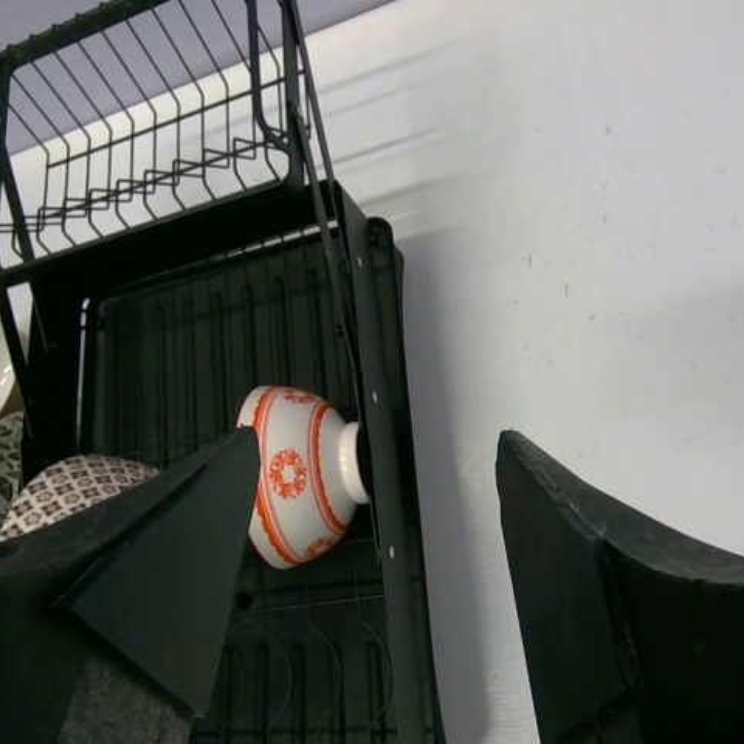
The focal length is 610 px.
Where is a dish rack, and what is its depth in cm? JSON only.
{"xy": [199, 264], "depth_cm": 51.7}
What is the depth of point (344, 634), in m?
0.42
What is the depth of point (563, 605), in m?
0.09
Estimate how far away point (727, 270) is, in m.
0.41
